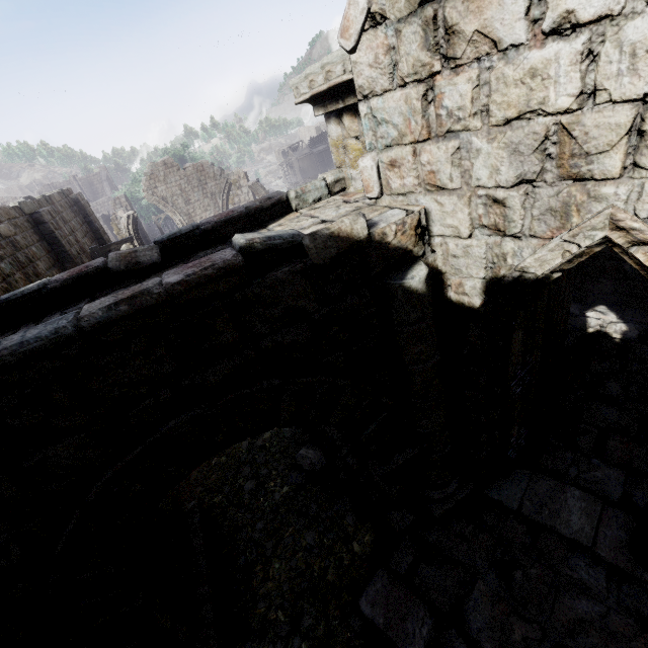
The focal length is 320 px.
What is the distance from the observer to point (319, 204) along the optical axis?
4184mm

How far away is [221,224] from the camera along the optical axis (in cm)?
389

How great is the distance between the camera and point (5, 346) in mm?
2002

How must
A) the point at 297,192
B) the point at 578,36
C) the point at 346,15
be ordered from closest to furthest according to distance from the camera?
the point at 578,36, the point at 346,15, the point at 297,192

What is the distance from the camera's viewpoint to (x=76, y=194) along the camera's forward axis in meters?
15.5

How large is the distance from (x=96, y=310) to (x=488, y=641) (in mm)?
5125

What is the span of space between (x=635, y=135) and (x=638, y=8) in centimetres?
60

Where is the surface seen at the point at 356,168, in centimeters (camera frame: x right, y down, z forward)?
(40, -189, 395)

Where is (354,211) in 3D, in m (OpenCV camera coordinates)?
(0.33, -1.20, 3.44)

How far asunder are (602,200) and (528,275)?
72 centimetres

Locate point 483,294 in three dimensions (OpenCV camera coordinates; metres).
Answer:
(1.54, -0.29, 3.12)

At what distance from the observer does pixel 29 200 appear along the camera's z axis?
11.1 meters

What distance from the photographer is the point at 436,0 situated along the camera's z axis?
7.07ft

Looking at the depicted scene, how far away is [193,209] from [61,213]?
8.95 meters

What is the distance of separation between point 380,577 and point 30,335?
4.77 m

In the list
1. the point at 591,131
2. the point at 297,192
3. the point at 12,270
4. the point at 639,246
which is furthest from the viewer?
the point at 12,270

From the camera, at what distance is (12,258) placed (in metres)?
8.87

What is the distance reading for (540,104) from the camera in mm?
2100

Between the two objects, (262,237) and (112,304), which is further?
(262,237)

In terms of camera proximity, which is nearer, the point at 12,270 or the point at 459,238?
the point at 459,238

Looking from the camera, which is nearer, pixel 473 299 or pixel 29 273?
pixel 473 299

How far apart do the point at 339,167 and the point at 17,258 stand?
1002 cm

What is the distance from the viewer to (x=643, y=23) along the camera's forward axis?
5.46 ft
